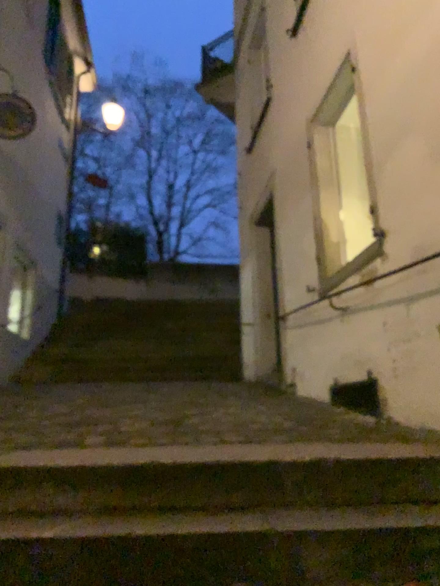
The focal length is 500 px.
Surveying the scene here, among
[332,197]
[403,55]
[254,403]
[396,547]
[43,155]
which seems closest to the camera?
[396,547]

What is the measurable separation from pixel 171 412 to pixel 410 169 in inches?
80.1

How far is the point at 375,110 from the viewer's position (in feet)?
10.2

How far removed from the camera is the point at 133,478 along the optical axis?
5.63 ft

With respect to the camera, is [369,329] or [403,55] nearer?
[403,55]

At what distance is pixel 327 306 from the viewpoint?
12.6 ft

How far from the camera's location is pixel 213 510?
1675mm

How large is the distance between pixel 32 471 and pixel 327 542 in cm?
100

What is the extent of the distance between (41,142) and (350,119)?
8.16 ft

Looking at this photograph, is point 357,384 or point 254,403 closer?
point 357,384

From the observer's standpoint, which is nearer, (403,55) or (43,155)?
(403,55)

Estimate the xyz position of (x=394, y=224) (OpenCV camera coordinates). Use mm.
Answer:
(1006, -359, 2852)

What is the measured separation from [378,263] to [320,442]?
1349mm

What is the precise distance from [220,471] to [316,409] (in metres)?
1.70

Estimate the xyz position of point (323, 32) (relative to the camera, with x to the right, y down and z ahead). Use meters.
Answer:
(0.87, -2.13, 4.14)

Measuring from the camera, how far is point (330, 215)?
432cm

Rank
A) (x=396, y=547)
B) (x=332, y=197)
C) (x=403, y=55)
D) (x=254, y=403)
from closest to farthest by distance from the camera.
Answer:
(x=396, y=547) < (x=403, y=55) < (x=254, y=403) < (x=332, y=197)

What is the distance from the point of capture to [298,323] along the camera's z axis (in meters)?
4.61

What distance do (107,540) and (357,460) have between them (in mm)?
922

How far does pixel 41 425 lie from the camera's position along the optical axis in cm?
261

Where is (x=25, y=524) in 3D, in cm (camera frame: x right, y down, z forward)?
(-62, 76, 159)

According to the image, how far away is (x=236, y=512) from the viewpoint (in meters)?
1.65

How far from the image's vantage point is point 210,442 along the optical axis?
2.10m
